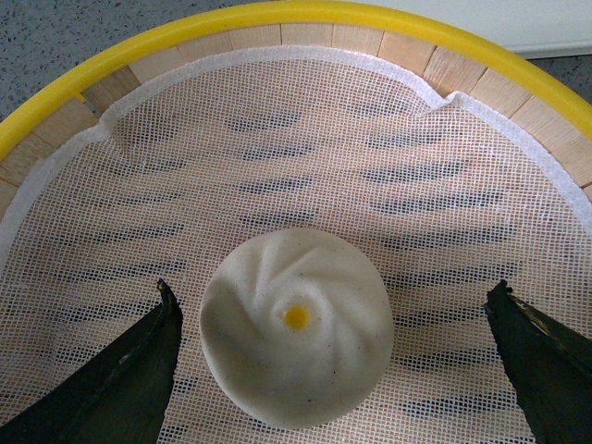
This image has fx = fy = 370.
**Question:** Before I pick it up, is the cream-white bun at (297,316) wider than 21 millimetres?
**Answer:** yes

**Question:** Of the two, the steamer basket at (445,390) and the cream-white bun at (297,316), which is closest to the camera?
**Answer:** the cream-white bun

